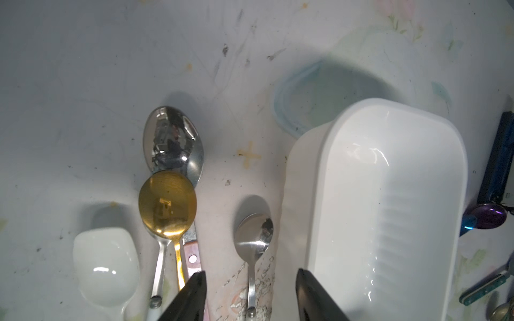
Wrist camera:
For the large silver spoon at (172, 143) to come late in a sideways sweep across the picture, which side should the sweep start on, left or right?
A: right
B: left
A

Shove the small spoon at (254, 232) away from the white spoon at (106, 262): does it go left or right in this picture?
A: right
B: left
A

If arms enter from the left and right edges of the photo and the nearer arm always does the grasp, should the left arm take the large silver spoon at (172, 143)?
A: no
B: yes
B

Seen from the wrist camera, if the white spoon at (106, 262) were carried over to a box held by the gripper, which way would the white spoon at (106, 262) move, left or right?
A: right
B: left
A

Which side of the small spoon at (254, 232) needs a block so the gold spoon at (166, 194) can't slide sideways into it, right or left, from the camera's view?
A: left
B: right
A

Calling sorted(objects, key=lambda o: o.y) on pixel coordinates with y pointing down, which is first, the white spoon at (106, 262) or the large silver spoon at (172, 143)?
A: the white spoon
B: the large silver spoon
B

